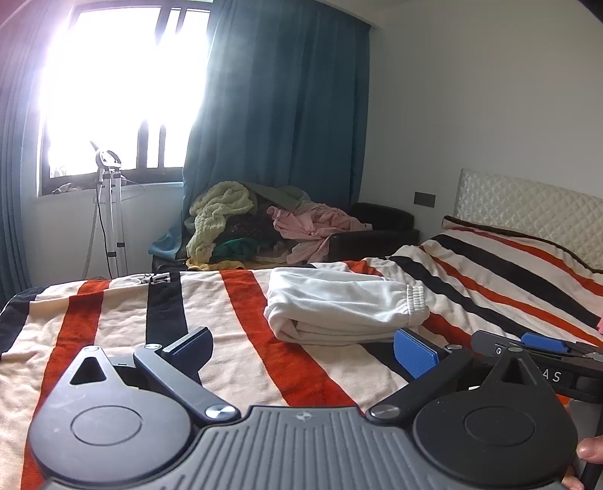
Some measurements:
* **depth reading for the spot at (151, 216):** 1.62 m
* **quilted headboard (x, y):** (528, 215)
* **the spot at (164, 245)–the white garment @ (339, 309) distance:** 1.35 m
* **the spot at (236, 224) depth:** 1.51 m
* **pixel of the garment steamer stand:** (109, 211)
